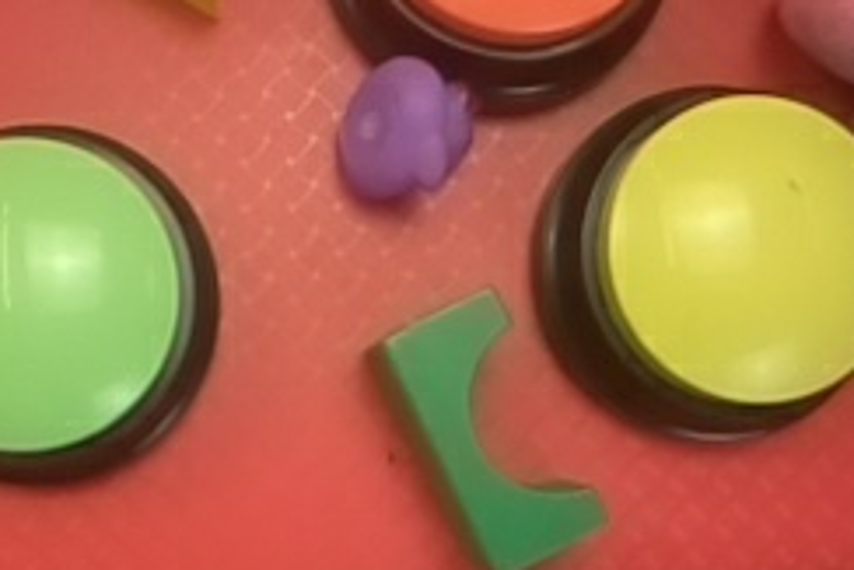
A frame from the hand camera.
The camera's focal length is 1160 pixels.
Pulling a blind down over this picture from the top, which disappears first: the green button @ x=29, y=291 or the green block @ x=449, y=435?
the green button

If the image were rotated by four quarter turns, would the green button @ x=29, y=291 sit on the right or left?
left

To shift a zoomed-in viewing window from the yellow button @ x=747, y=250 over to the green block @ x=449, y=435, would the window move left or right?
left

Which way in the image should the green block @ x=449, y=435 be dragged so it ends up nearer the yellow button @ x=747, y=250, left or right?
right

